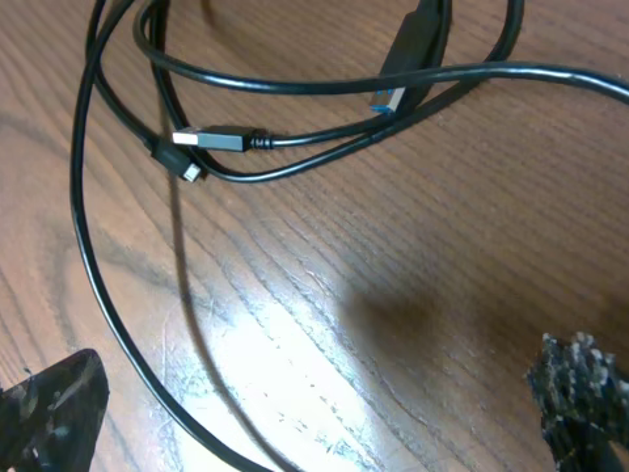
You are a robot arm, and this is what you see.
Input: When you look at this picture and think about how far things are from the camera, which would you say is nearer, pixel (148, 337) or pixel (21, 177)?
Output: pixel (148, 337)
Input: What distance separates pixel (19, 442) from pixel (21, 177)?
Output: 20 centimetres
Input: Find out if pixel (19, 442) is farther than 5 centimetres from the camera
True or false?
Output: true
Input: Is pixel (544, 336) more remote from the camera than pixel (30, 46)? True or false?
Output: false
Input: Camera-to-pixel (431, 438) range?
Output: 14 centimetres
Input: What is the depth value of pixel (451, 376)?
Output: 14 centimetres
